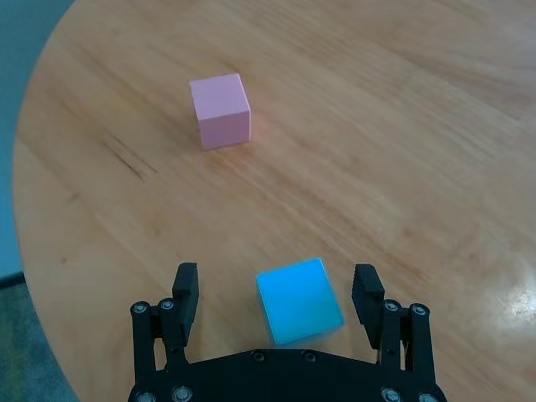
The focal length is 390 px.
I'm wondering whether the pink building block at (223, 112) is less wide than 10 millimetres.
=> No.
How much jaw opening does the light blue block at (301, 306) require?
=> Around 30 millimetres.
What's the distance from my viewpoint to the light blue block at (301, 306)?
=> Around 164 millimetres.
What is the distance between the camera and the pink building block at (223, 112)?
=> Around 219 millimetres.
